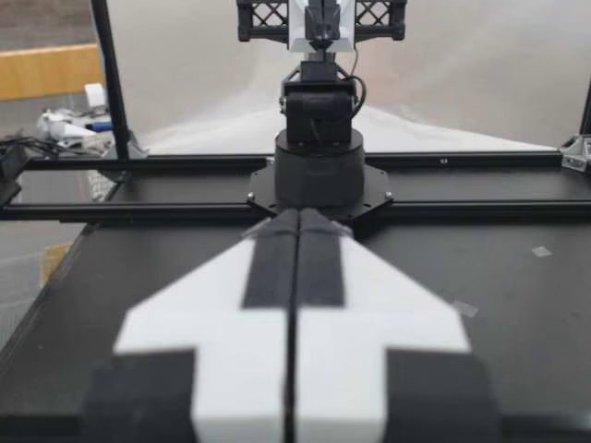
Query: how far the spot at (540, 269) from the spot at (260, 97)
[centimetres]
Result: about 59.6 centimeters
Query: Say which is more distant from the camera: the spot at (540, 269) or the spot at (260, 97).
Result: the spot at (260, 97)
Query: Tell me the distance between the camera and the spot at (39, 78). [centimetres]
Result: about 369.6 centimeters
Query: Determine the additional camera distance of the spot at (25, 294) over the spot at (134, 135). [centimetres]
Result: about 93.1 centimeters
